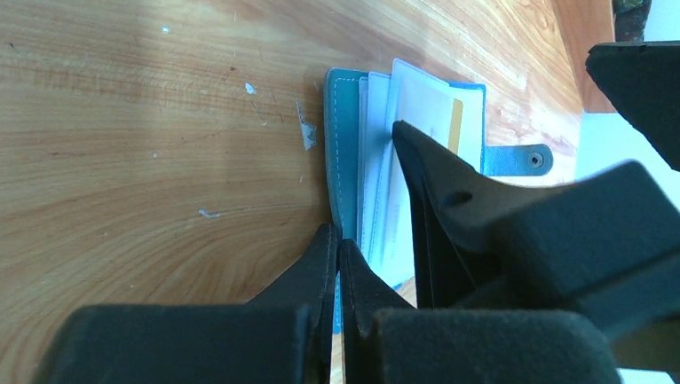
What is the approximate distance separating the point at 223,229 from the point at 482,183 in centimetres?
7.5

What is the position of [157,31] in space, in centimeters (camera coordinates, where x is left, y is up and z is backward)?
(4.5, 4.0, -9.5)

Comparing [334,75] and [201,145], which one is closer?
[201,145]

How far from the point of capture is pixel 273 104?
0.413 ft

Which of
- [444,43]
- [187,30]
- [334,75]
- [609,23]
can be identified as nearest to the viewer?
[187,30]

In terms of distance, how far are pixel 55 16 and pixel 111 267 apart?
5.6 cm

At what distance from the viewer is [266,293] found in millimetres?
88

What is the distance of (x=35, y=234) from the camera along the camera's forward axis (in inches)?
3.15

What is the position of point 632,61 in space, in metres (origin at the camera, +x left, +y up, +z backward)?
(-0.114, 0.051, -0.148)

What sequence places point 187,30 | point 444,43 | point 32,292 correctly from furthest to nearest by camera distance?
point 444,43 → point 187,30 → point 32,292

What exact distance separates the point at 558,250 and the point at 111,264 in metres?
0.095

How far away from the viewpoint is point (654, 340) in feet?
0.247

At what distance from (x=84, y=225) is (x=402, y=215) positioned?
124mm

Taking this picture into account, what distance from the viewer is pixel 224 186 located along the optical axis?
0.115m

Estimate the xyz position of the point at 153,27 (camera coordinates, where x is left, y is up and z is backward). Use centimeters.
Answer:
(4.6, 4.0, -9.4)

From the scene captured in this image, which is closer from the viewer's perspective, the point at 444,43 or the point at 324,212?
the point at 324,212

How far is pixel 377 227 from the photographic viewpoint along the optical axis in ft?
0.528

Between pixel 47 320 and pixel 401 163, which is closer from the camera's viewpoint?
pixel 47 320

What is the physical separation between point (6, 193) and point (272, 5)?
87mm

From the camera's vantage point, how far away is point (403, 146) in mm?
144

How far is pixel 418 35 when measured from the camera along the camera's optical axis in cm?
19.1

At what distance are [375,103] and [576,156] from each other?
593 mm

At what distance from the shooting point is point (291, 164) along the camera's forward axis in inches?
5.31
